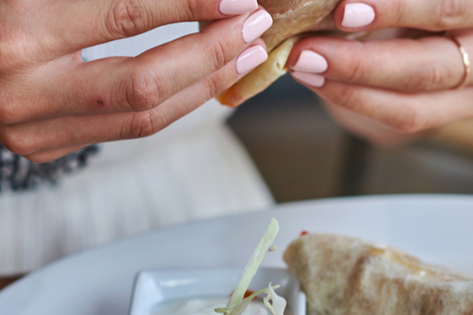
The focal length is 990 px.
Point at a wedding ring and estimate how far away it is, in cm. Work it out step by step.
Pixel: (464, 63)
Opposite edges: (455, 36), (466, 85)
Span in pixels = √((466 − 455)² + (85 − 36)²) = 50 px
True span ≈ 1.8 cm
Distance from the camera = focal length × true span ÷ span in pixels = 990 × 1.8 ÷ 50 = 35.6 cm
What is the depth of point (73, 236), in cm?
48.4
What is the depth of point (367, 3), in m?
0.323
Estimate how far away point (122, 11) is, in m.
0.283
